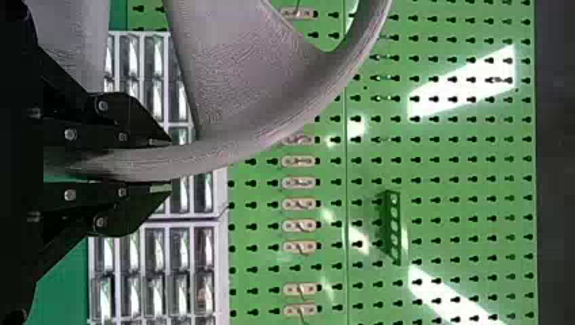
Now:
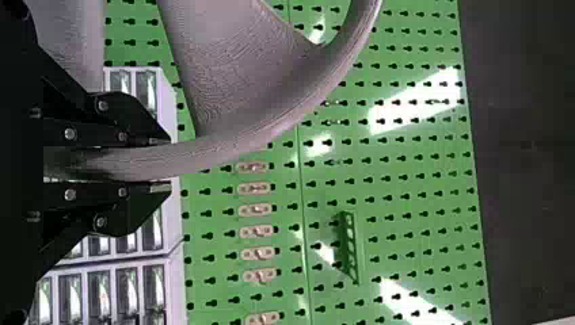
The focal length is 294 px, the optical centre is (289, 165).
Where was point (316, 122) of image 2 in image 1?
[365, 97]
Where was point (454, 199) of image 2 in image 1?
[509, 186]
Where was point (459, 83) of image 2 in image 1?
[526, 60]
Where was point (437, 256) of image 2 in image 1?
[484, 244]
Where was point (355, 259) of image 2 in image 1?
[398, 239]
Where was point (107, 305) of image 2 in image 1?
[162, 260]
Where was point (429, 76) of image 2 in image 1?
[492, 52]
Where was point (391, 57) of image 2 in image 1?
[451, 30]
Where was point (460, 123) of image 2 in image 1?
[523, 105]
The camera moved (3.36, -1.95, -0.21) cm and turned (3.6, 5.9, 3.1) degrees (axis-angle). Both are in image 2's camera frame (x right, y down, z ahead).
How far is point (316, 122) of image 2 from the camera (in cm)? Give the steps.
Match in image 1: (365, 97)
Lens distortion: small
Without the rotation = (365, 97) rotated by (-3.6, -5.9, -3.1) degrees = (330, 114)
Disparity in x = 330 - 316 = 14 px
Pixels from centre = 330 - 289 = 41 px
Depth = (focal length · move right - pixels from centre · move ahead) / disparity = (294 · 3.36 - 41 · (-0.21)) / 14 = (987.84 - (-8.61)) / 14 = 996.45 / 14 = 71.2 cm
